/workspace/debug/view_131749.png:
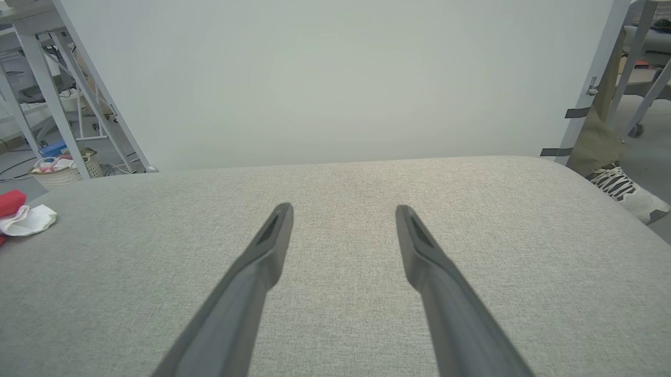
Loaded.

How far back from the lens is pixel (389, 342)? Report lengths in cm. 21 cm
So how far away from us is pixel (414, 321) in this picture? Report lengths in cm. 22 cm
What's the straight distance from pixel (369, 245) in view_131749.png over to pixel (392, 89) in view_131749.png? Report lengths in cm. 41 cm
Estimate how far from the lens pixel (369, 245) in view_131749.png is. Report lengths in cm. 30 cm
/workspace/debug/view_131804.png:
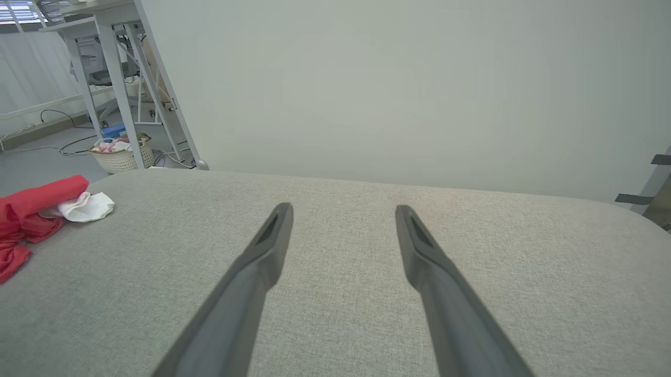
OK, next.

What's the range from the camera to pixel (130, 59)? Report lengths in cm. 217 cm
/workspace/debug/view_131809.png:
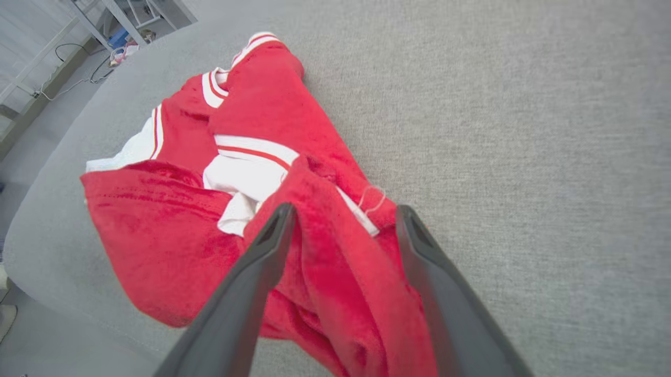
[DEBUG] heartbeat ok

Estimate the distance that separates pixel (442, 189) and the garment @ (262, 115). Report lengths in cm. 13 cm
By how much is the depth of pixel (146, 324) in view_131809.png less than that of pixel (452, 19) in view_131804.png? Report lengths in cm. 25 cm
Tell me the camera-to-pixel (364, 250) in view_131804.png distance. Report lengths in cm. 32 cm
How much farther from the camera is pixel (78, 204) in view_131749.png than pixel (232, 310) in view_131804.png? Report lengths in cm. 38 cm
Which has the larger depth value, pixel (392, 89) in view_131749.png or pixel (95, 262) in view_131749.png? pixel (392, 89) in view_131749.png
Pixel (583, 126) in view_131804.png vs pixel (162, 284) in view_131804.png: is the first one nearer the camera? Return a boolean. false
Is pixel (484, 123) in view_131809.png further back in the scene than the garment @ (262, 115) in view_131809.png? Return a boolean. false
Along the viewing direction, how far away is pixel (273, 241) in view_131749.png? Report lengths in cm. 9 cm
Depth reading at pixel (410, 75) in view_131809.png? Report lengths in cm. 19 cm
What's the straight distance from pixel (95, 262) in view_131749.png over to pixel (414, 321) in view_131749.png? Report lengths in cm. 39 cm
